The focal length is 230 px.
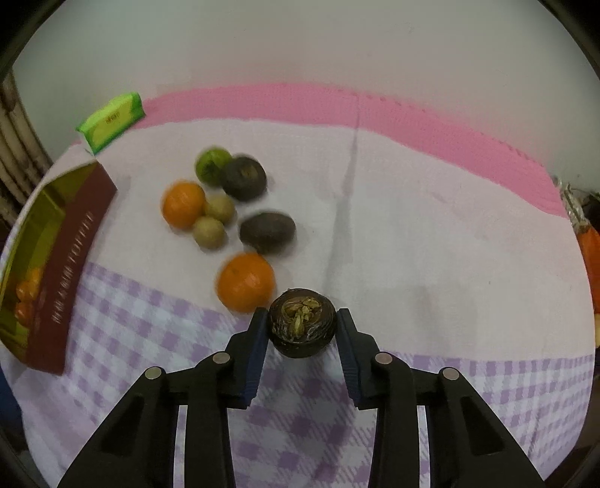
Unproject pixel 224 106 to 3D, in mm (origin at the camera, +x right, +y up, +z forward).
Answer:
(-123, 238, 302)

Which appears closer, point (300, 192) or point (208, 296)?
point (208, 296)

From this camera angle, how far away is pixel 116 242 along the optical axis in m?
0.175

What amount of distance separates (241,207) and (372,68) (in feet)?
1.110

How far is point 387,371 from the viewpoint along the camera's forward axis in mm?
69

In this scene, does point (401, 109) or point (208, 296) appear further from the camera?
point (401, 109)

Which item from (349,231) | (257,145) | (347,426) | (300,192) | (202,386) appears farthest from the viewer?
(257,145)

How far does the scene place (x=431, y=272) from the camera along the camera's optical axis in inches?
6.49

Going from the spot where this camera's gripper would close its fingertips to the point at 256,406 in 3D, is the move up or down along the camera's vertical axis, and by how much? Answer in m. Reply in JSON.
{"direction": "down", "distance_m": 0.056}

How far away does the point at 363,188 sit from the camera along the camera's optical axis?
0.677 ft

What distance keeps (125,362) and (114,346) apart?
0.018 m

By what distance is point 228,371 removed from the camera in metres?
0.073

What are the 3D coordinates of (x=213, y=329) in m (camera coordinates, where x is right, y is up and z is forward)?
(-0.059, -0.050, 0.143)

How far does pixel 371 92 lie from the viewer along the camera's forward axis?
0.324m

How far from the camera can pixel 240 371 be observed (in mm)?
72

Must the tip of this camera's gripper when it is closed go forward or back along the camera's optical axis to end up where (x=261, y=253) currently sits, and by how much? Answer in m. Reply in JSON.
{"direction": "forward", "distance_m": 0.039}

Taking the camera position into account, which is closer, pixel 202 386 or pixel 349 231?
pixel 202 386

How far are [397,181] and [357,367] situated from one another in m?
0.199

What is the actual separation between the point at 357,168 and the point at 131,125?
430 millimetres

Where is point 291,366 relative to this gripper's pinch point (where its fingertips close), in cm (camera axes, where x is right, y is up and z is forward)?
(-0.7, -3.3, 0.3)

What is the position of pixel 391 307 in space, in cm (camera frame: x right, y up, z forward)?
(6.4, -3.7, 15.1)

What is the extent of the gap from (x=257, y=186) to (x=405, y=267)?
13.8cm

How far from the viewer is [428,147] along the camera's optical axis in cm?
25.7

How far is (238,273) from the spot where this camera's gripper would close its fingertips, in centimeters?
4.6

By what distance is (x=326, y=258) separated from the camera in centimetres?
17.0

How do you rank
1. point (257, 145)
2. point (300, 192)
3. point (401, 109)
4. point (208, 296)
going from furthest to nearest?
point (401, 109)
point (257, 145)
point (300, 192)
point (208, 296)

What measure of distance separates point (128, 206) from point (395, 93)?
1.444ft
